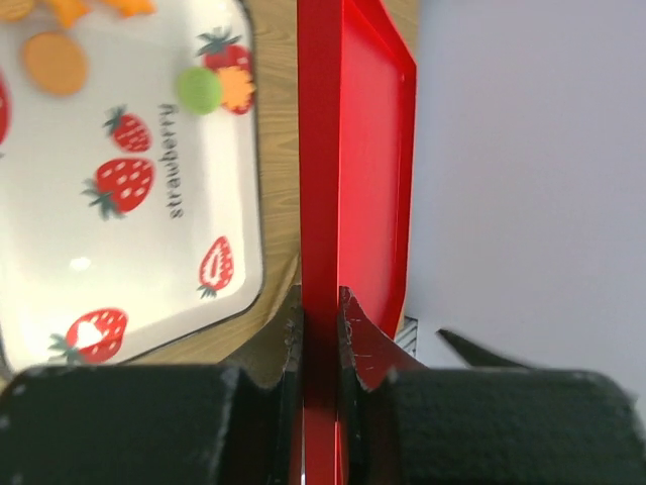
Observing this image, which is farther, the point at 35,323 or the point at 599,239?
the point at 599,239

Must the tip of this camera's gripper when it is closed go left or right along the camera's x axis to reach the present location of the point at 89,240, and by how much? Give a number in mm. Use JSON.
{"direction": "left", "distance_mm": 194}

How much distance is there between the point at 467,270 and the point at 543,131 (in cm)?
30.3

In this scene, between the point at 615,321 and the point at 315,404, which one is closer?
the point at 315,404

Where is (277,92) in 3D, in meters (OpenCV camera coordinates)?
(-0.057, -0.180, 0.485)

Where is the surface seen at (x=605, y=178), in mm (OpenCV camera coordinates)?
(481, -103, 666)

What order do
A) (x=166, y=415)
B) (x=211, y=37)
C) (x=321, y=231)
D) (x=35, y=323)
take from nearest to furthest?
1. (x=166, y=415)
2. (x=321, y=231)
3. (x=35, y=323)
4. (x=211, y=37)

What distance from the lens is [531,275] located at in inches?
29.99

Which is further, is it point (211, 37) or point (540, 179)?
point (540, 179)

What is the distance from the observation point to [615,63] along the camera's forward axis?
634 mm

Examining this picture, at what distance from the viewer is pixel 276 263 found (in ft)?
1.714

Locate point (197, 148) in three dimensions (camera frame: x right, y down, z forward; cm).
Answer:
(-12.8, -9.2, 40.2)

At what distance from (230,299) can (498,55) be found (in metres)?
0.658

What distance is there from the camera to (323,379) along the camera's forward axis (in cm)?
12.0

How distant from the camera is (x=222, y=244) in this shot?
17.40 inches

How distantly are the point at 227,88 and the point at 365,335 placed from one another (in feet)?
1.229

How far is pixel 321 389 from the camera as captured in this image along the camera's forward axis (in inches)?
4.73

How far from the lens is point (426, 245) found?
2.870 feet

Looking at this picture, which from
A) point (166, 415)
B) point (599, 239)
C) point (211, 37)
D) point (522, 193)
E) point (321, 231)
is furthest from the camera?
point (522, 193)

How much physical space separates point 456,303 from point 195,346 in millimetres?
612

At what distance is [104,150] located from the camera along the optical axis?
33.1 centimetres

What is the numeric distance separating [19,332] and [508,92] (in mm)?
800

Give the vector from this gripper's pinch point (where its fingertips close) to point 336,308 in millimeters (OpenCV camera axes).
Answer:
(6, 3, -32)

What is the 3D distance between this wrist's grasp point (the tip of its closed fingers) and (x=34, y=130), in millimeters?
271

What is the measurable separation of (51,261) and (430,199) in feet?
2.325

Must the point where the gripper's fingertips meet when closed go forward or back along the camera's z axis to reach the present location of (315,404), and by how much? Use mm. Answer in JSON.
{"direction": "back", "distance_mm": 28}

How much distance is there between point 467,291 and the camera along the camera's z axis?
0.843 meters
